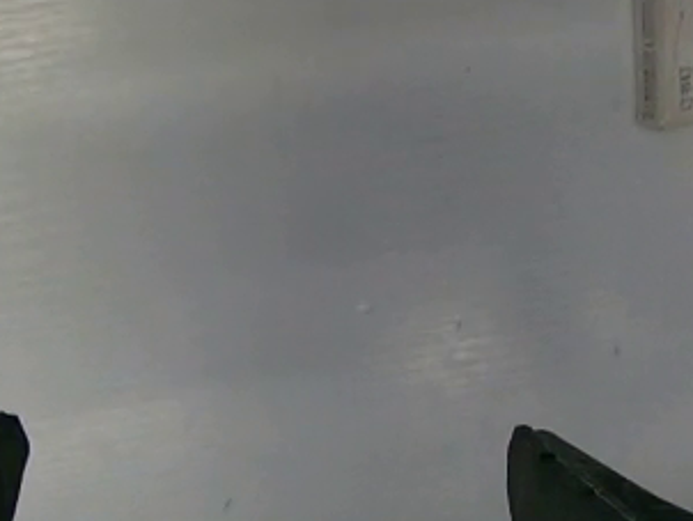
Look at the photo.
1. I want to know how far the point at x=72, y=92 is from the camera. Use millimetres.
260 mm
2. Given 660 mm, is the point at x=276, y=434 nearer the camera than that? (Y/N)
Y
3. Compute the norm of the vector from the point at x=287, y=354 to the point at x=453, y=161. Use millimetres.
81 mm
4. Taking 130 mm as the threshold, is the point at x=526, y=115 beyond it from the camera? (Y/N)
Y
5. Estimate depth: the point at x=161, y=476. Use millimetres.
295 mm
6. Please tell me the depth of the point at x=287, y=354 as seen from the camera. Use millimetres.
294 mm
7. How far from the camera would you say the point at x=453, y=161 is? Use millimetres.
291 mm
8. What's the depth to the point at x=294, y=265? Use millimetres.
288 mm
